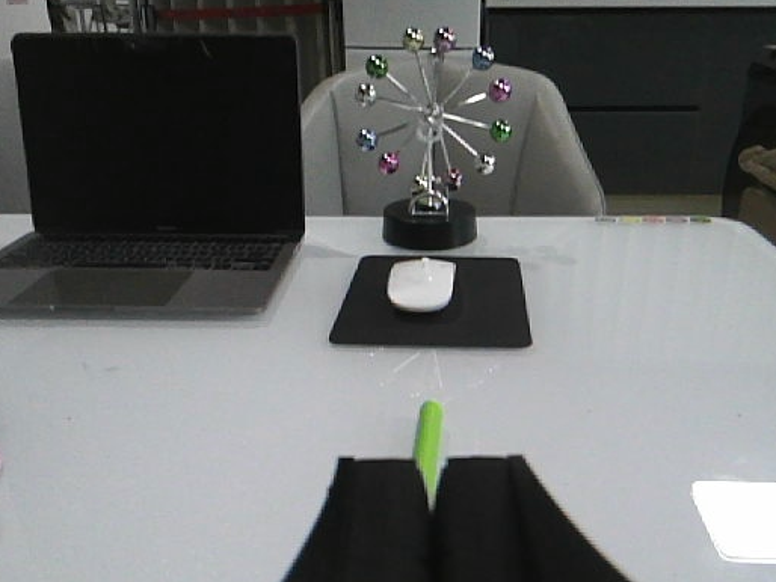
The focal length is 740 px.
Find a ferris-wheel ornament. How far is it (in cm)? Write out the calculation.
Pixel: (429, 220)
Edge pixels: (355, 137), (511, 137)
Size in pixels = 511 - 355 = 156 px
Physical size ≈ 16.6 cm
Distance = focal length · physical size / size in pixels = 740 · 16.6 / 156 = 78.7 cm
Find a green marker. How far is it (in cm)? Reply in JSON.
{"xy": [429, 419], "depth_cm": 46.1}
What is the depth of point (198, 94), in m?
0.79
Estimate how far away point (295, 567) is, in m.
0.09
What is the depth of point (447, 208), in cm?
81.9
